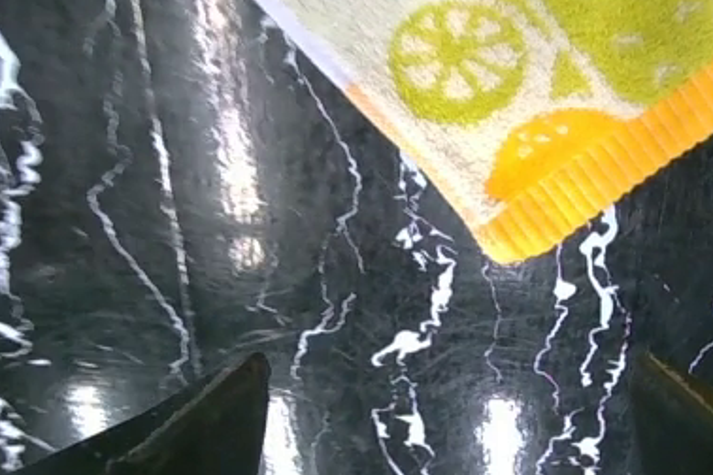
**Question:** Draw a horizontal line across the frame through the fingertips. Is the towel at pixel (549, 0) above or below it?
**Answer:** above

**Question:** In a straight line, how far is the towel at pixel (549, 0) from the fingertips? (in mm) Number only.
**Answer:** 106

